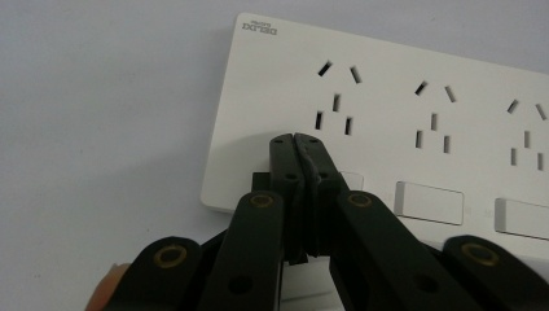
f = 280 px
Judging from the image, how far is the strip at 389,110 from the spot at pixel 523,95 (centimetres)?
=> 6.6 centimetres
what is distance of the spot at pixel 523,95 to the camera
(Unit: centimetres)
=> 12.8 centimetres
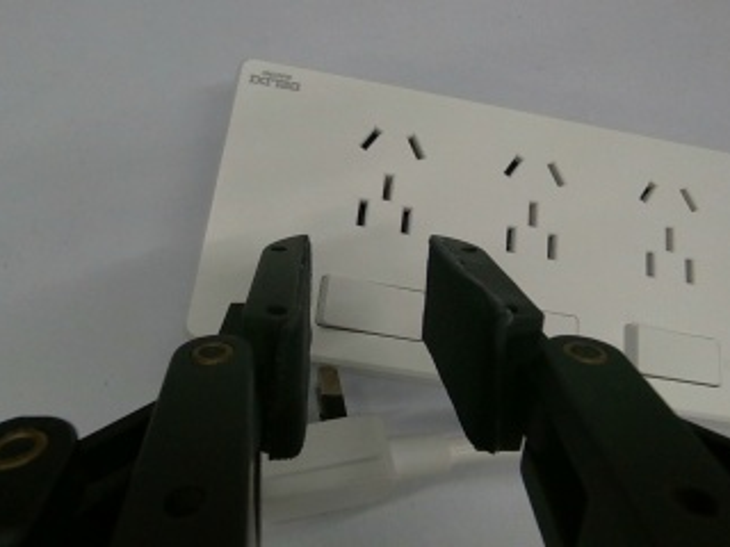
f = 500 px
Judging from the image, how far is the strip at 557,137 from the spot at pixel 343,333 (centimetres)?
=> 9.1 centimetres
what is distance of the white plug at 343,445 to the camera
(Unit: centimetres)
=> 11.7 centimetres
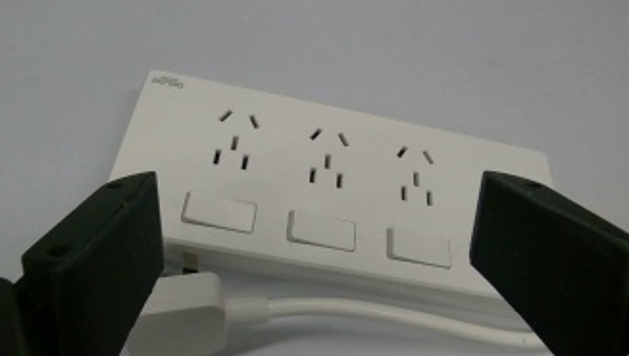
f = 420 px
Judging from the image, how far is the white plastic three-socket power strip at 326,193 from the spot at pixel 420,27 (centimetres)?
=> 17.3 centimetres
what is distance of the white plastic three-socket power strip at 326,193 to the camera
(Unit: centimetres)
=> 18.9 centimetres
